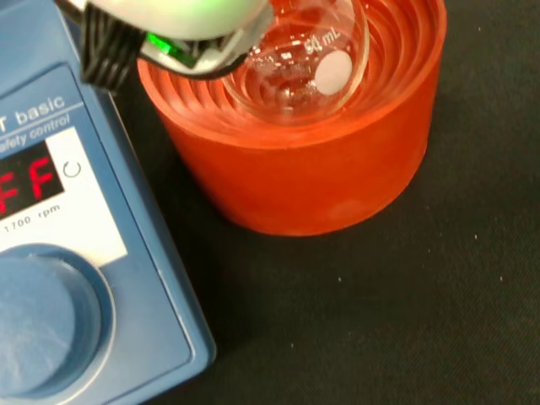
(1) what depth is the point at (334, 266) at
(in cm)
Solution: 16.6 cm
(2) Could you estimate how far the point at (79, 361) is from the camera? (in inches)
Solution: 4.7 in
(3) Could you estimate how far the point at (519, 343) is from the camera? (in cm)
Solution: 14.7 cm
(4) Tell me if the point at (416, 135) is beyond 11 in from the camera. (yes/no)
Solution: no
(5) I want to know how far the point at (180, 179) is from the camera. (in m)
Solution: 0.193 m
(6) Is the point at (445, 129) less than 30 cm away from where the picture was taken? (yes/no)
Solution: yes
